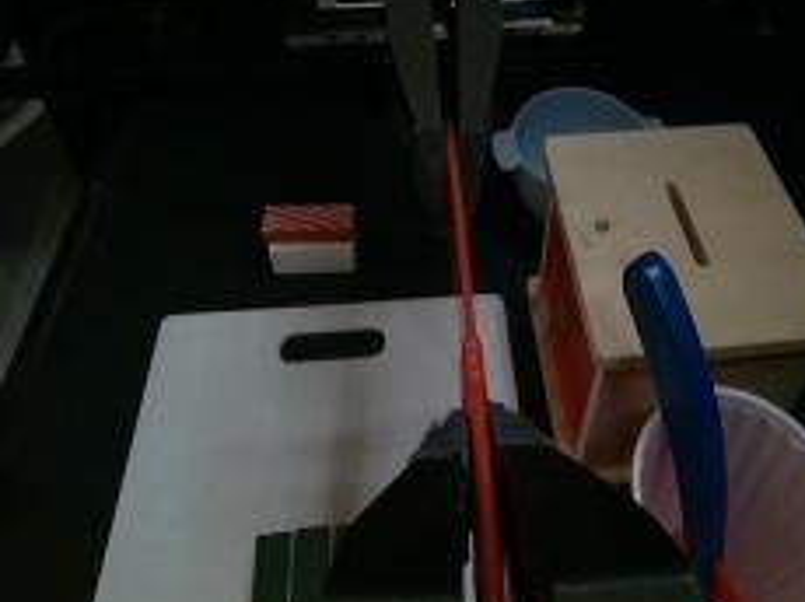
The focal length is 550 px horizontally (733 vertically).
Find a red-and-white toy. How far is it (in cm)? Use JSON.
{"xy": [313, 243], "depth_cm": 44.7}
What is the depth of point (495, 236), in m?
0.486
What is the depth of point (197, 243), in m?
0.475
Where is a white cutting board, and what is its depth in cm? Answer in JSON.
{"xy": [250, 453], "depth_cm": 37.6}
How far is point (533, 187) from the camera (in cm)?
45.3
